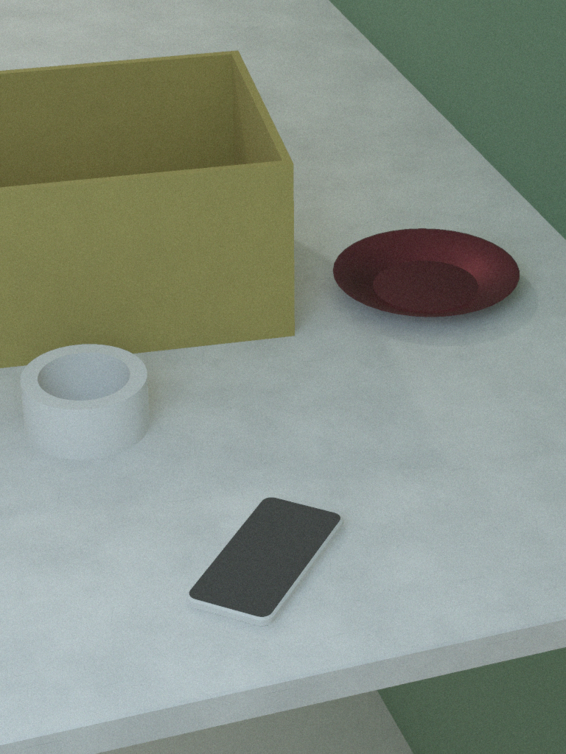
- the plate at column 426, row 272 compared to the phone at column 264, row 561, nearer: the phone
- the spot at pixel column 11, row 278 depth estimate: 5.6 feet
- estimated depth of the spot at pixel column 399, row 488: 5.2 feet
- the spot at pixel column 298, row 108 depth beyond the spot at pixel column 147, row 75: 1.0 feet
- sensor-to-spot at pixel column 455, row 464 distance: 5.3 feet
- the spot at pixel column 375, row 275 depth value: 6.2 feet
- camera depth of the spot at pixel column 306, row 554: 4.9 feet
